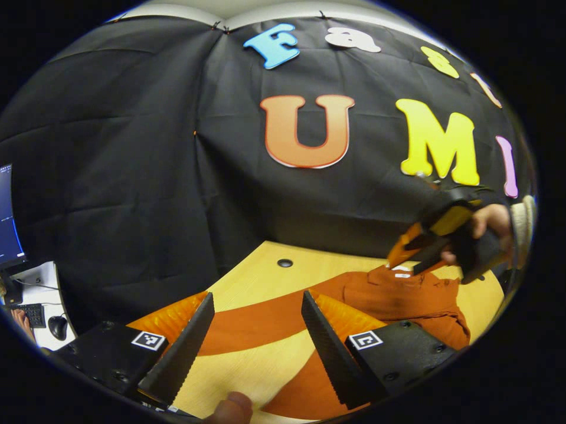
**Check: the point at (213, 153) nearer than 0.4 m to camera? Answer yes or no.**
No

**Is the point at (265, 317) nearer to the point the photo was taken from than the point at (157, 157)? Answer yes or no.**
Yes

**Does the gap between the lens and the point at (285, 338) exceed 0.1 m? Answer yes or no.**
Yes

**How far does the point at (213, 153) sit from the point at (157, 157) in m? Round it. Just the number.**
0.19

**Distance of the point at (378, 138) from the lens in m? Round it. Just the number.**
0.48

